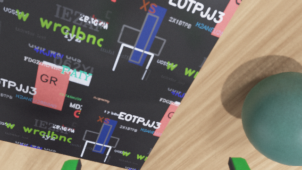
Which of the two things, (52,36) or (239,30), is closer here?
(52,36)

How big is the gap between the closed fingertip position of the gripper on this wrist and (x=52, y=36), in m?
0.098

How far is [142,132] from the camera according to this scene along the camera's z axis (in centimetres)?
21.2

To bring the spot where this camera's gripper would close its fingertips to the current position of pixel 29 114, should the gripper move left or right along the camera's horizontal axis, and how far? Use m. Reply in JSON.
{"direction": "left", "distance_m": 0.096}

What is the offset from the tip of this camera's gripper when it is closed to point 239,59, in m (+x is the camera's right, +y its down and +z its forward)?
(0.065, -0.058, 0.062)

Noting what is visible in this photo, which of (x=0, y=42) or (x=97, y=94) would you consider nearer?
(x=0, y=42)

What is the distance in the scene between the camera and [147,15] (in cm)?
15.4

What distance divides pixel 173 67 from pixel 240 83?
67 mm

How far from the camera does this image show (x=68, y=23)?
0.512 ft

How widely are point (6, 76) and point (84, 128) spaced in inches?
2.70

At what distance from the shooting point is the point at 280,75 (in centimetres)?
17.9

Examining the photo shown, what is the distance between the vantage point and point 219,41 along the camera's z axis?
186mm

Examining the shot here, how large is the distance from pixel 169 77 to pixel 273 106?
0.070 m

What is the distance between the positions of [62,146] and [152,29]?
13.1 centimetres

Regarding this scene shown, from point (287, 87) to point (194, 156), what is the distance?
127 millimetres

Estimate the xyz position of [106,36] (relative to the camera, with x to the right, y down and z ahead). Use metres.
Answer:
(-0.028, -0.031, 0.161)

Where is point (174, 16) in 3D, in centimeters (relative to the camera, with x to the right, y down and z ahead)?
(1.4, -4.1, 15.4)

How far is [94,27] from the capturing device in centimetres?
15.8

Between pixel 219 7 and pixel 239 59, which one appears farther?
pixel 239 59

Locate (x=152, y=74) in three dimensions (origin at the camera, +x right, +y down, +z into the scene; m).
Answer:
(0.001, -0.008, 0.178)

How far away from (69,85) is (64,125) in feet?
0.134

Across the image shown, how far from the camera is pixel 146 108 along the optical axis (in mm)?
197

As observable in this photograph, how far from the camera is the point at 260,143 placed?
173 millimetres

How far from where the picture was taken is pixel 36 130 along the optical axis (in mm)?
209
